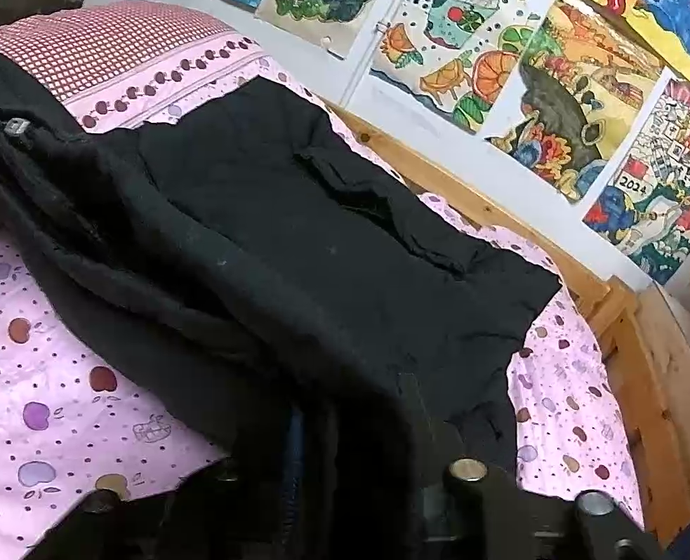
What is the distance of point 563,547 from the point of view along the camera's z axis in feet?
0.199

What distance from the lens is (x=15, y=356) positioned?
0.698ft

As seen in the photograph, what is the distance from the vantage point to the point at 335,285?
38.2 cm

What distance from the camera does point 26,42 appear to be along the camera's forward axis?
14.63 inches

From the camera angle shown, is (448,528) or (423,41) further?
(423,41)

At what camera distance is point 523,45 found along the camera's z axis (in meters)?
0.698

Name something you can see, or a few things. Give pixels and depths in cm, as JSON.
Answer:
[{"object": "garment", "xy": [283, 224], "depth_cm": 41.0}, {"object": "wooden bed rail", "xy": [641, 365], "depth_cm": 60.0}]

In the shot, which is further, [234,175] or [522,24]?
[522,24]

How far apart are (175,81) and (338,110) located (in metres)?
0.417

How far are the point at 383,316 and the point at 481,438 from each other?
138 millimetres

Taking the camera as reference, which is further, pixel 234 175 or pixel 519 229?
pixel 519 229

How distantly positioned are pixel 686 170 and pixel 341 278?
78.3cm

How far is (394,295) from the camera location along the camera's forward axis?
1.349 feet

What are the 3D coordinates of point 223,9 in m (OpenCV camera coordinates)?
(-0.294, -0.659, 0.876)

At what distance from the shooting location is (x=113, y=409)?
23.4 centimetres

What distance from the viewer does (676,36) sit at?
55.1cm

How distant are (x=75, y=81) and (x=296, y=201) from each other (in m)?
0.313

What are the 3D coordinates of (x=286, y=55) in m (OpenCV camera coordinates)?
(-0.133, -0.509, 0.881)
